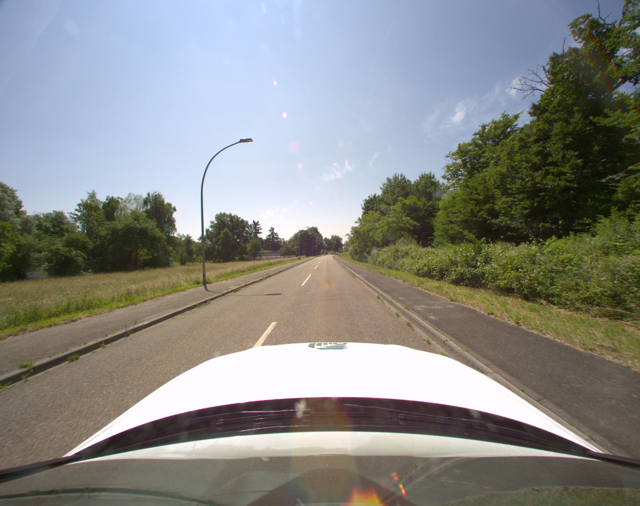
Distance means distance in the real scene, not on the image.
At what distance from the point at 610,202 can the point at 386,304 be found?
17.1 metres

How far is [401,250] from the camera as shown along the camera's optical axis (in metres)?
22.3

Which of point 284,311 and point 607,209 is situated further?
point 607,209

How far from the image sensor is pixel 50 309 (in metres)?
8.18

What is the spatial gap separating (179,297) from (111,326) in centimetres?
351

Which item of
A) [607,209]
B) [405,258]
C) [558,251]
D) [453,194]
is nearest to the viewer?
[558,251]

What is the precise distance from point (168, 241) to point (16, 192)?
25450mm

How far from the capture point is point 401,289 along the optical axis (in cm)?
877

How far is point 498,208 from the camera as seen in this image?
66.8 ft

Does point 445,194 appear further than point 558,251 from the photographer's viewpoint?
Yes

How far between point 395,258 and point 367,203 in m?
47.6

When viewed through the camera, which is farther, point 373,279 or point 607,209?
point 607,209

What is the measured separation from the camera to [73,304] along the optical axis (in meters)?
8.76

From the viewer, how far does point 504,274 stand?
8.33m

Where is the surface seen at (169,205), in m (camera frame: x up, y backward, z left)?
(13.20, -69.41, 45.03)

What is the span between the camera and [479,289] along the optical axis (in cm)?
842

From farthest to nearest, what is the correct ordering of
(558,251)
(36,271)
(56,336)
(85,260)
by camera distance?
1. (85,260)
2. (36,271)
3. (558,251)
4. (56,336)

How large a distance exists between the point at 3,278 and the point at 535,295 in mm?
50343

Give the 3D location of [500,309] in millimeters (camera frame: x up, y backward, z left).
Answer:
(-1250, -5271, -3884)

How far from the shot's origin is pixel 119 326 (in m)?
5.31

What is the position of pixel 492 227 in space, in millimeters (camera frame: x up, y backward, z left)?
(2238, -22557, -15877)

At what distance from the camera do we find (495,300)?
6959 millimetres

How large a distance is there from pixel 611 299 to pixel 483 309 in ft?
8.98
